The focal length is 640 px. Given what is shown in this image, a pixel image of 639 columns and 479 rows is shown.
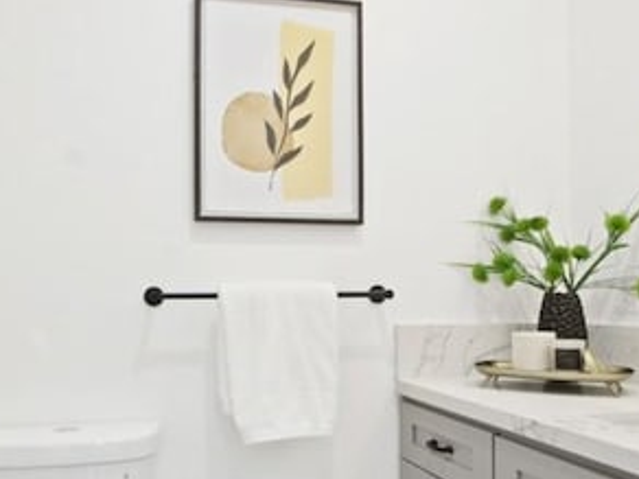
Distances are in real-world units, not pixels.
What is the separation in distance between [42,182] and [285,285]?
61 centimetres

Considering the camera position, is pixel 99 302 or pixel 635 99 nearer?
pixel 99 302

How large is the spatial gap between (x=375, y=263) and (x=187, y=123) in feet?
1.92

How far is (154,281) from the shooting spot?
4.84ft

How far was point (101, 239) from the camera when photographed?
144cm

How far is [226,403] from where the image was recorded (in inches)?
56.3

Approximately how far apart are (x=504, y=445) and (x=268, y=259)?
68 centimetres

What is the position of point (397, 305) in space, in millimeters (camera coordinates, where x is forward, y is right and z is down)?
(1669, 192, 174)

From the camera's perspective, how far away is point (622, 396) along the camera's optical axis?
144cm

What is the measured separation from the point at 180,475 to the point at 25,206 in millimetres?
729

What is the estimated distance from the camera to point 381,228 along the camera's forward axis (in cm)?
167

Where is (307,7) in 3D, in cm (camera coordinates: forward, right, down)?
(164, -4, -57)

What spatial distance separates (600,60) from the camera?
1795mm

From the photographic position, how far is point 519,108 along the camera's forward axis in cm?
184

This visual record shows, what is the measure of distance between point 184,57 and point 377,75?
50 cm

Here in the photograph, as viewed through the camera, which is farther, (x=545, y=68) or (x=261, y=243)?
(x=545, y=68)

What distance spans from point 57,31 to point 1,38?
127mm

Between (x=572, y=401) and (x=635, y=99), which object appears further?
(x=635, y=99)

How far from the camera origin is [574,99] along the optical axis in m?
1.87

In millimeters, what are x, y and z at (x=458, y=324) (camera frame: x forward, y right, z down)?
(1711, 355, 229)

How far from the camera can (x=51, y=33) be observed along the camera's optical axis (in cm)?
145
